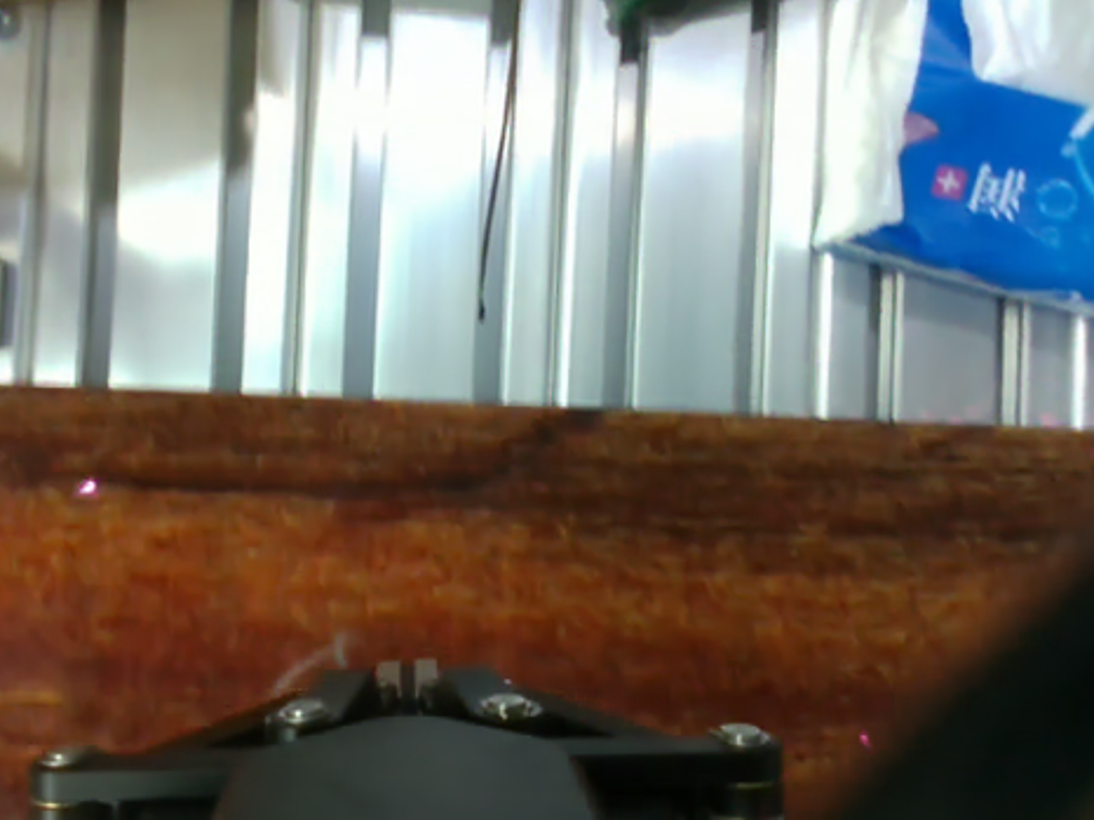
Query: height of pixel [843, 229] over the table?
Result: Approx. 2.1 centimeters.
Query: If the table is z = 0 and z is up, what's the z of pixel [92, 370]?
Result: Approx. 0.0 centimeters.
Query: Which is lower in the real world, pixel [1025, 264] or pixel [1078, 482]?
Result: Pixel [1078, 482].
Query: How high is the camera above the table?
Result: Approx. 32.1 centimeters.
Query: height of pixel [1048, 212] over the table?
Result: Approx. 4.2 centimeters.
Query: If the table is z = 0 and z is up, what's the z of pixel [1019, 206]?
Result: Approx. 4.1 centimeters.
